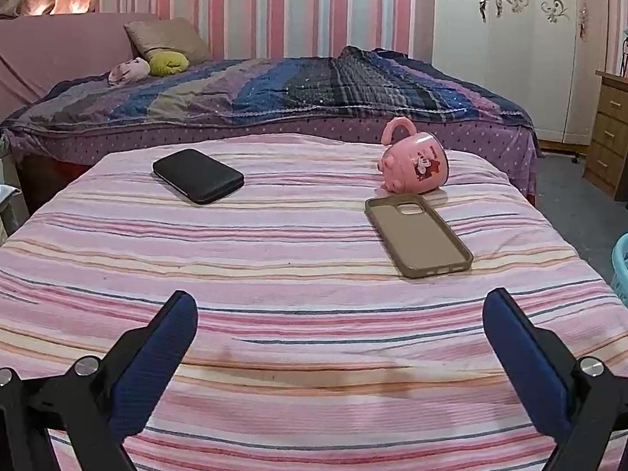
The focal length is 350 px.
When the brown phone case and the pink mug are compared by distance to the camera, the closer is the brown phone case.
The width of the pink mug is 8 centimeters.
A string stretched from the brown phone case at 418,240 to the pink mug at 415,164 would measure 11 centimeters.
